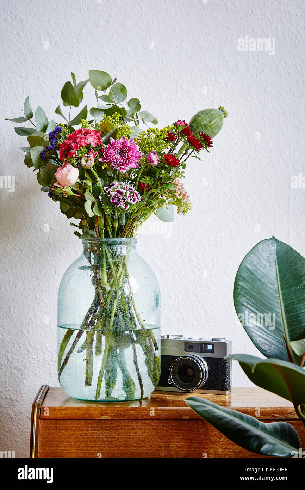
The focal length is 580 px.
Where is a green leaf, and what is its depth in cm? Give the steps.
Pixel: (248, 428)
Opposite edges: (185, 401), (298, 449)
Span in the image = sqrt((298 - 185)^2 + (449 - 401)^2) = 123 px
Real span: about 17.0 cm
Depth = focal length * real span / span in the image = 580 * 17.0 / 123 = 80.2 cm
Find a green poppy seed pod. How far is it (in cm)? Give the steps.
Pixel: (208, 121)
Opposite edges: (191, 129), (227, 113)
Span in the image = sqrt((227 - 191)^2 + (129 - 113)^2) = 39 px
Real span: about 6.6 cm
Depth = focal length * real span / span in the image = 580 * 6.6 / 39 = 98.2 cm
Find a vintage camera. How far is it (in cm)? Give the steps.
Pixel: (195, 364)
Opposite edges: (161, 359), (230, 370)
Span in the image = sqrt((230 - 161)^2 + (370 - 359)^2) = 70 px
Real span: about 12.1 cm
Depth = focal length * real span / span in the image = 580 * 12.1 / 70 = 100.3 cm
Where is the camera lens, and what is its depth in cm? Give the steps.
Pixel: (188, 372)
Opposite edges: (170, 379), (207, 365)
Span in the image = sqrt((207 - 170)^2 + (379 - 365)^2) = 40 px
Real span: about 6.7 cm
Depth = focal length * real span / span in the image = 580 * 6.7 / 40 = 97.2 cm
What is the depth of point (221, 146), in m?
1.22
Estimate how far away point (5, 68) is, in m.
1.17
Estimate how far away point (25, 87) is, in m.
1.17
